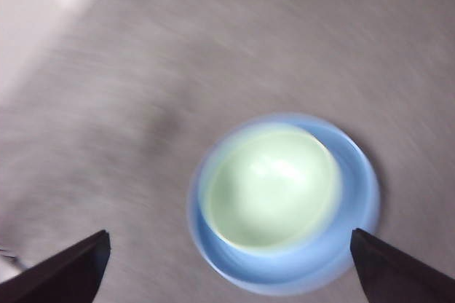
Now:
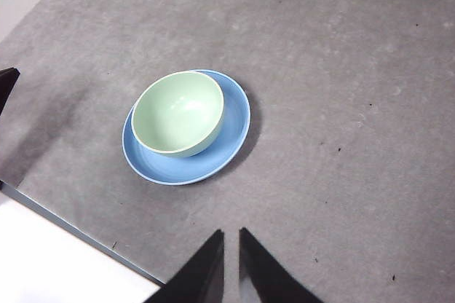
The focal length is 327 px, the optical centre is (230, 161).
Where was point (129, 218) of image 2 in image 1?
[137, 290]
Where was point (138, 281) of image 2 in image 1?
out of view
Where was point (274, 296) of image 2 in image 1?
on the gripper
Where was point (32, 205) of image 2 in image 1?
hidden
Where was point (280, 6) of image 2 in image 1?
[287, 14]
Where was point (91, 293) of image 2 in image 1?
out of view
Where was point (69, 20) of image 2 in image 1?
[66, 63]
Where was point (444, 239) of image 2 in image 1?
out of view
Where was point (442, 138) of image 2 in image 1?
out of view
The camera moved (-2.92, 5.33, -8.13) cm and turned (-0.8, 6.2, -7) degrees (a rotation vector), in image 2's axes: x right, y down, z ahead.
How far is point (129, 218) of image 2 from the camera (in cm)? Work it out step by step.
Same point in image 1: (137, 290)
Lens distortion: small
Corrected for the turn = (137, 290) rotated by (0.8, -6.2, 7) degrees = (82, 275)
Shift in y = 275 - 218 = 57 px
Pixels from centre = 275 - 161 = 114 px
Depth = (focal length * move down - pixels from centre * move ahead) / shift = (327 * 5.33 - 114 * (-8.13)) / 57 = (1742.91 - (-926.82)) / 57 = 2669.73 / 57 = 46.8 cm
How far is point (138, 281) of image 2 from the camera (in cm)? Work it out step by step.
Same point in image 1: out of view, so can't triangulate
Depth ≈ 42.2 cm
